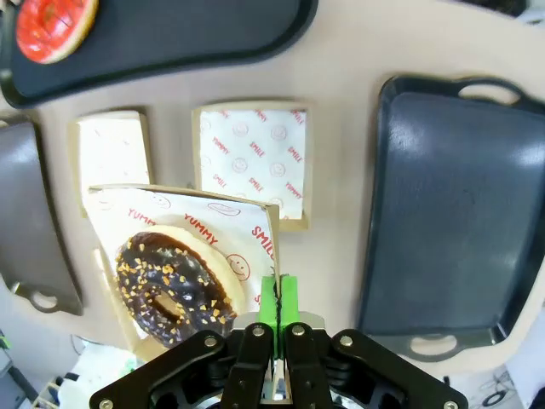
Which of point 472,93 and point 73,111 is the camera farther from? point 73,111
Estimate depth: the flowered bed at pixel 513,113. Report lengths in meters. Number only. Flowered bed not found.
